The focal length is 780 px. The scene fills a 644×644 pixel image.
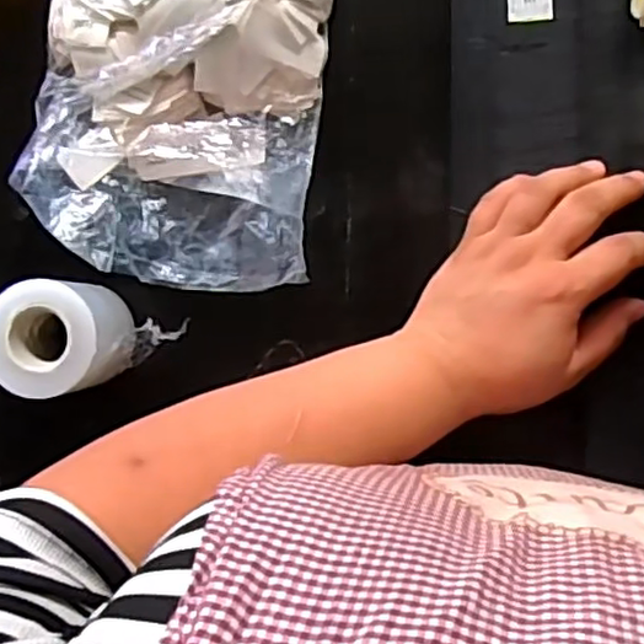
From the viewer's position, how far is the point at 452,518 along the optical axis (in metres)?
0.266

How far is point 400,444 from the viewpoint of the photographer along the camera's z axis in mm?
395

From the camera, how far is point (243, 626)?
0.204 metres

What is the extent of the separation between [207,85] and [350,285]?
14.5cm

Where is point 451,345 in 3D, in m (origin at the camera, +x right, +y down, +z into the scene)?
(0.068, 0.012, 0.409)

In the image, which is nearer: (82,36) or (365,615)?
(365,615)

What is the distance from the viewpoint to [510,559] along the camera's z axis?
0.244 meters

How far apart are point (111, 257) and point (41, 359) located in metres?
0.069

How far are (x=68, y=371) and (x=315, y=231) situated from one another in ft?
0.531

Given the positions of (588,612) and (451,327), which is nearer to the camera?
(588,612)

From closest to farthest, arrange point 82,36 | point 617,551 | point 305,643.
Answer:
1. point 305,643
2. point 617,551
3. point 82,36

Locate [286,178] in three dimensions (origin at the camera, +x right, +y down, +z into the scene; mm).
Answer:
(-19, -79, 425)

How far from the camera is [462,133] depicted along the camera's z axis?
454 mm

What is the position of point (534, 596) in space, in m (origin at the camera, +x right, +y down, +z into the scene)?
(0.061, 0.079, 0.228)

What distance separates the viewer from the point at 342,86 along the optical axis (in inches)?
18.22

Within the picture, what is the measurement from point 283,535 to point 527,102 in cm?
31.7

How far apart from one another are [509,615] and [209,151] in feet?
0.916

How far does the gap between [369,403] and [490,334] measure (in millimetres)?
73

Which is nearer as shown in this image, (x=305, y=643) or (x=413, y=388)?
(x=305, y=643)

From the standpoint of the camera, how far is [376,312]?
467 mm

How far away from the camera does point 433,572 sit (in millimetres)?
230

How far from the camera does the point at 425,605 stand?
0.711ft

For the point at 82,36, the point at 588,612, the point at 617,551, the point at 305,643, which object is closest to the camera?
the point at 305,643
